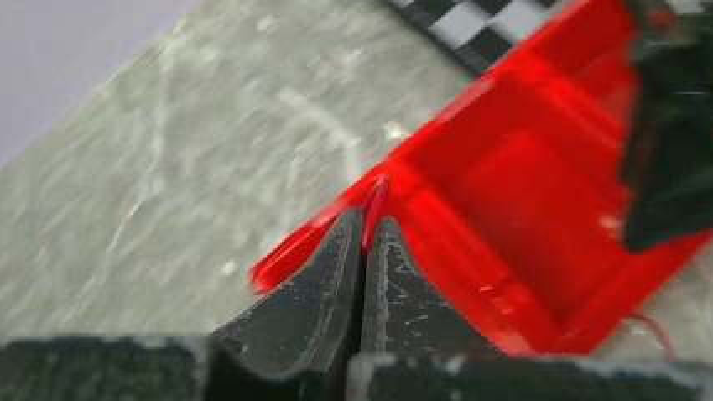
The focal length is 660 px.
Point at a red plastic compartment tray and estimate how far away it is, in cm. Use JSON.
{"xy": [507, 198], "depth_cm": 50.4}
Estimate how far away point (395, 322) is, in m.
0.086
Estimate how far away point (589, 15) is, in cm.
49.7
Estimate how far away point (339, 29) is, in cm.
62.8
